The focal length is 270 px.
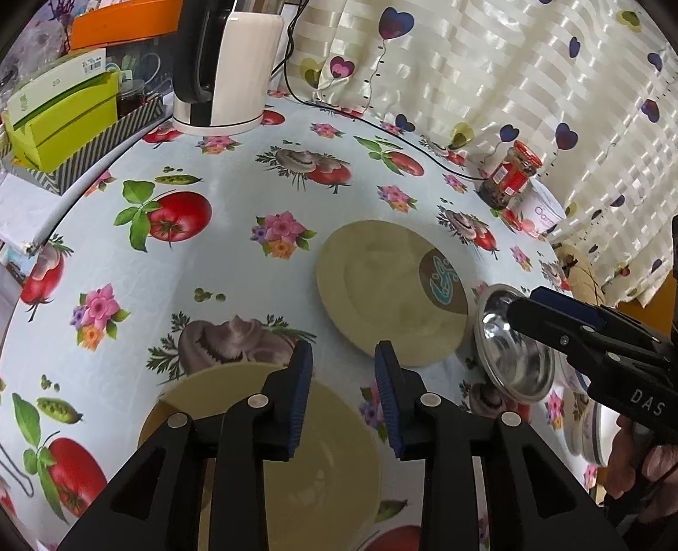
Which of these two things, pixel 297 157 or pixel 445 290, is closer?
pixel 445 290

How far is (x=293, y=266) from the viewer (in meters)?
0.23

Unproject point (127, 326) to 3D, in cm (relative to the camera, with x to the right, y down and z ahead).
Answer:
(-15.7, 3.7, 15.3)

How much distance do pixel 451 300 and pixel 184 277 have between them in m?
0.24

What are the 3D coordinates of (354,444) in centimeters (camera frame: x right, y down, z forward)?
(1.0, 11.0, 15.2)

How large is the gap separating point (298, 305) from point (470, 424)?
6.39 inches

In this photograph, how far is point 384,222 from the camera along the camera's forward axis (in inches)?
10.66

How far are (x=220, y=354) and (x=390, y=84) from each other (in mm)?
500

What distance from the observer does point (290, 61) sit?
1.213 feet

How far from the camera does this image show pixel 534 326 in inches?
4.41

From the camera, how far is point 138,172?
0.23 meters

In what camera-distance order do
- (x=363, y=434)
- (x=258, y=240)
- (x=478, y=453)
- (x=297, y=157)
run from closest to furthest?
(x=478, y=453) < (x=363, y=434) < (x=258, y=240) < (x=297, y=157)

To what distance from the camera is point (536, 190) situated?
15.47 inches

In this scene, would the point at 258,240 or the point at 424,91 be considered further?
the point at 424,91

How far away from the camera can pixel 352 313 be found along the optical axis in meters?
0.21

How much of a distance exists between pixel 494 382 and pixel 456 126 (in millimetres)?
499

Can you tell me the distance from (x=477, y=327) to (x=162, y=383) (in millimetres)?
250

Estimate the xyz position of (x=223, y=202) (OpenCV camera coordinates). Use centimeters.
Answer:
(-11.4, -7.2, 24.4)

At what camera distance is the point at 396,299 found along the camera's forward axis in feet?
0.78

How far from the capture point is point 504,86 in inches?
13.80

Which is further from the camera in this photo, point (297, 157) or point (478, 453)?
point (297, 157)

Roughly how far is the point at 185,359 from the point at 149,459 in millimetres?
125

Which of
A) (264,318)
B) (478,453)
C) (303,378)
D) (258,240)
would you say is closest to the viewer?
(478,453)
